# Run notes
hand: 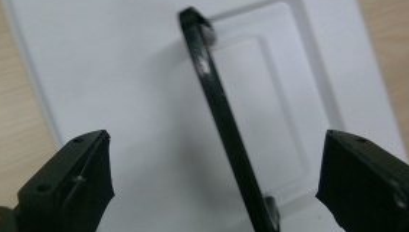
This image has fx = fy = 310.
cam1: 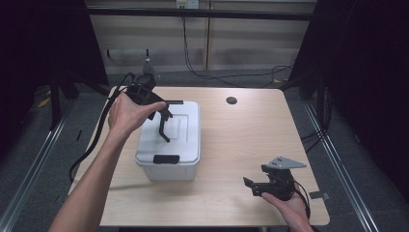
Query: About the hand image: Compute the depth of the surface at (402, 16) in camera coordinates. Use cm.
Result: 36.3 centimetres
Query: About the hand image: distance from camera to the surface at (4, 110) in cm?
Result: 26.0 centimetres
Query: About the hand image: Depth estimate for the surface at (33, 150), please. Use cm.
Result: 26.5 centimetres
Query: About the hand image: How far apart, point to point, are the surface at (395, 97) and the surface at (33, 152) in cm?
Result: 37.8 centimetres
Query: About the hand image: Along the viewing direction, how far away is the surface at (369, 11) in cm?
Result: 35.2 centimetres
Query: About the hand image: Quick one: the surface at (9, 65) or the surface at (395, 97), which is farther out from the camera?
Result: the surface at (395, 97)
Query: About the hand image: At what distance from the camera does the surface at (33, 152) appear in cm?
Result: 26.5 centimetres
